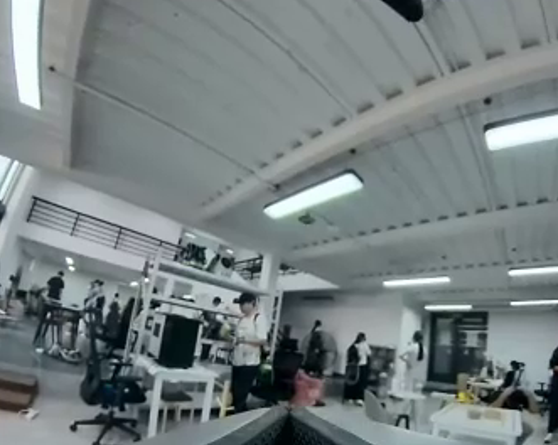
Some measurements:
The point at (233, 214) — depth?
3789mm
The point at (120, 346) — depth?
3118mm
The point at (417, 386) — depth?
2629mm
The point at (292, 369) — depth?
3022mm
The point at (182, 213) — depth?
3649mm
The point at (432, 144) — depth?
2025mm
